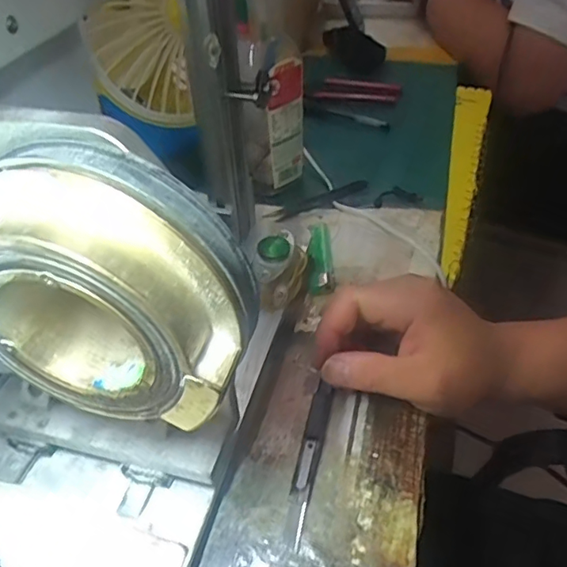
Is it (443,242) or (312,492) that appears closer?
(312,492)

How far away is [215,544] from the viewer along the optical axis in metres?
0.281

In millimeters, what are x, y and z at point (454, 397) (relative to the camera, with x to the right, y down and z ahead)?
(94, 63, 294)

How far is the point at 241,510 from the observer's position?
0.960ft

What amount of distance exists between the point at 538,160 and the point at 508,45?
0.822 ft

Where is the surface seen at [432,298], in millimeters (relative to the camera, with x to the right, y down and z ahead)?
(83, 9, 296)

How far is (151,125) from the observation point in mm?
493

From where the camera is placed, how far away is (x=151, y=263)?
178 mm

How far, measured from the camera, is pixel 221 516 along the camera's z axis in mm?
291

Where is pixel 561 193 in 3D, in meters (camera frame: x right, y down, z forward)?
(0.493, -0.160, 0.950)

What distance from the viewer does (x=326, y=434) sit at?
32.9cm

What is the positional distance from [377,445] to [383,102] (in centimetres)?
43.8

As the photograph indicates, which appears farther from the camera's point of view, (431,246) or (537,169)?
(537,169)

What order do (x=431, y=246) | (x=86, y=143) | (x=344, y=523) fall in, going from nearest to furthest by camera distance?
1. (x=86, y=143)
2. (x=344, y=523)
3. (x=431, y=246)

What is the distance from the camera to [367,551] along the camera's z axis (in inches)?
10.90

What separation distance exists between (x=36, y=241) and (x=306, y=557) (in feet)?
0.682

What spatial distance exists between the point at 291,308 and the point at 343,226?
10.3 centimetres

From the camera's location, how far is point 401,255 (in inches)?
16.56

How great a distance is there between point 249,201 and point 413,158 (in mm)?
218

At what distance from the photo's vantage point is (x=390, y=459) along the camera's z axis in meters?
0.313

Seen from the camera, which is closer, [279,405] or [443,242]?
[279,405]

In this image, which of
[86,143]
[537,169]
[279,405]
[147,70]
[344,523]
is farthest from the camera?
[537,169]

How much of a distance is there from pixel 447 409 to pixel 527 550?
0.286 meters
